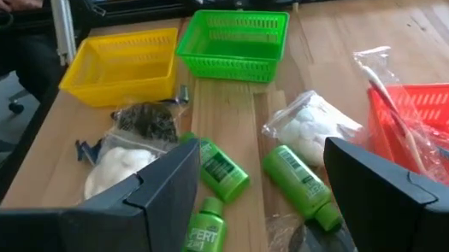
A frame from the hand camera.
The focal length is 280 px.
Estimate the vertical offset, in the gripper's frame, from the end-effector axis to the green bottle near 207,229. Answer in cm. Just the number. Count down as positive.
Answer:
15.4
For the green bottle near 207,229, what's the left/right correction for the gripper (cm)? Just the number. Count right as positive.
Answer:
-4.2
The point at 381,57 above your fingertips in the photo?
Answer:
yes
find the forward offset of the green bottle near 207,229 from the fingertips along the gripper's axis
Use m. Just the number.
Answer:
0.107
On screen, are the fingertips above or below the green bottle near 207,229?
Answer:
above
